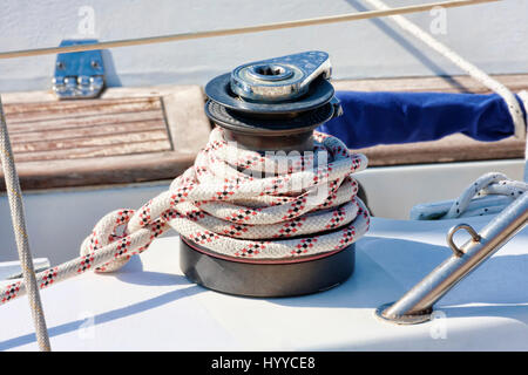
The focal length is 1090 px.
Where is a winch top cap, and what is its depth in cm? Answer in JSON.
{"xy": [276, 84], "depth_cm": 85.4}
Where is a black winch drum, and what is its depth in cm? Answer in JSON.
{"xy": [271, 136], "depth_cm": 86.4}
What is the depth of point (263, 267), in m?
0.882
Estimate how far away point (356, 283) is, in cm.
92.4
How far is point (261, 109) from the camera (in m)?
0.845
